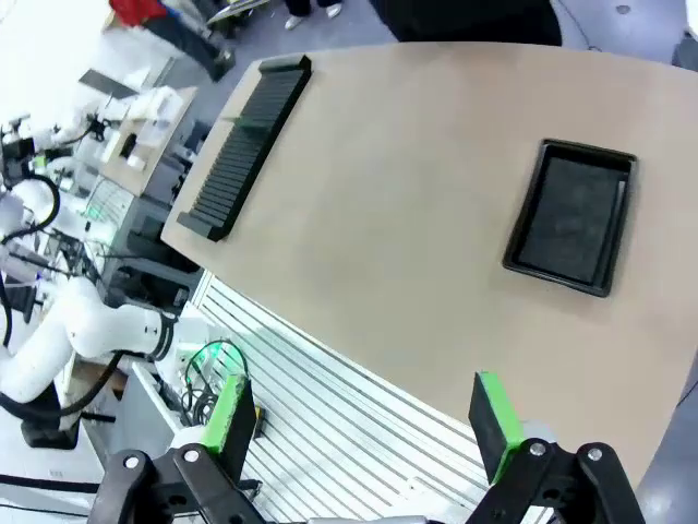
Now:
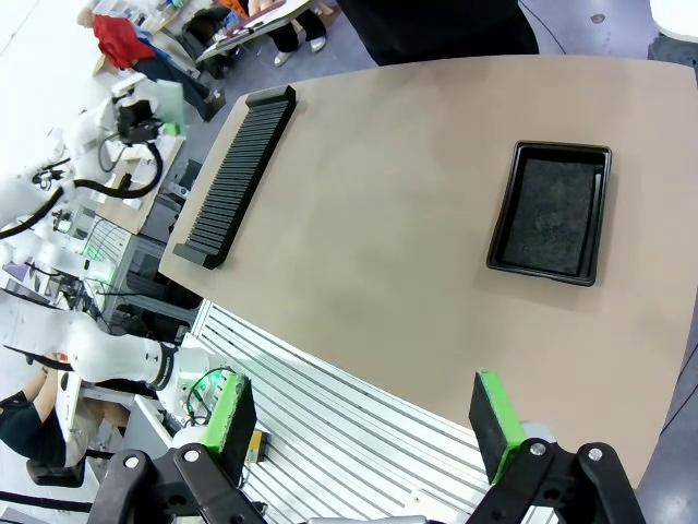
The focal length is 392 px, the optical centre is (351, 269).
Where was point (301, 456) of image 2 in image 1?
[298, 435]
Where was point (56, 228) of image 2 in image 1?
[57, 187]
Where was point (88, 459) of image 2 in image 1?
[83, 420]
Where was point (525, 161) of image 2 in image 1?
[549, 159]
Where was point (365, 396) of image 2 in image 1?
[366, 380]
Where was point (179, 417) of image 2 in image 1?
[176, 388]
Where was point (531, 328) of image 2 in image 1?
[542, 332]
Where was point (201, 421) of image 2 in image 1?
[198, 394]
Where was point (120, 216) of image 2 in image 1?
[124, 177]
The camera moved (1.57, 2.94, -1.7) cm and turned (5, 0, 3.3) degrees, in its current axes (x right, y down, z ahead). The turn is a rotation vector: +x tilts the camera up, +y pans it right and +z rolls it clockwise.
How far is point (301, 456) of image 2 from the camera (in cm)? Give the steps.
Same point in image 1: (298, 435)
Lens distortion: too large to triangulate
Estimated depth ≈ 75.3 cm
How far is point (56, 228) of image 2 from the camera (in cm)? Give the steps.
Same point in image 1: (57, 187)
Lens distortion: too large to triangulate
Estimated depth ≈ 290.8 cm
